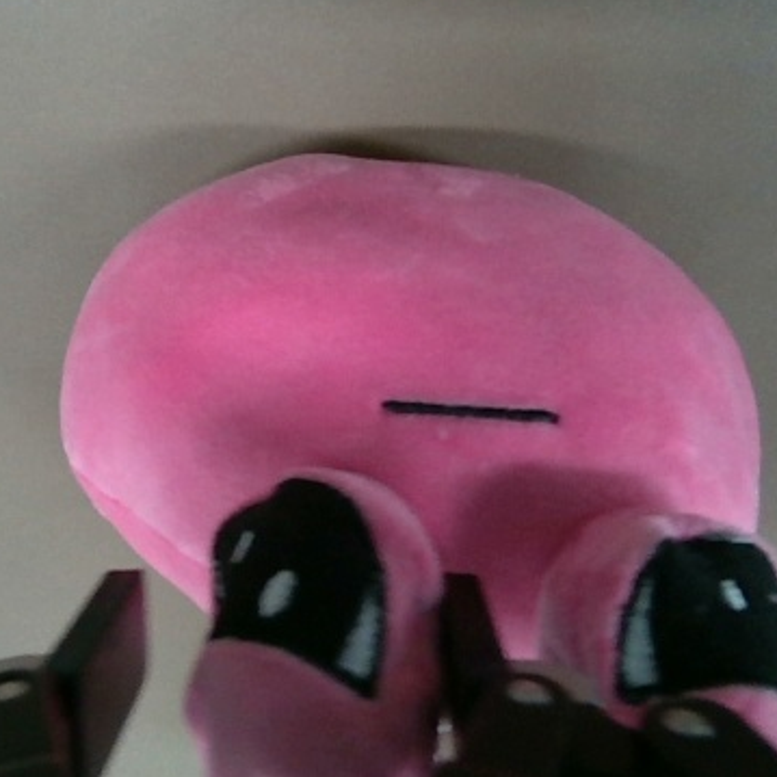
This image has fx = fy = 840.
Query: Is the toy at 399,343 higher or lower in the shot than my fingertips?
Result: higher
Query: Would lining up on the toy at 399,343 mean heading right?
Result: yep
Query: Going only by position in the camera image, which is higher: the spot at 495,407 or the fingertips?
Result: the spot at 495,407
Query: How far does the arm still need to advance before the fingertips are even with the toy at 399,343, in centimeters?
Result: 1.9
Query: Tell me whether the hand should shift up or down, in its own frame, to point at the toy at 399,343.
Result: up
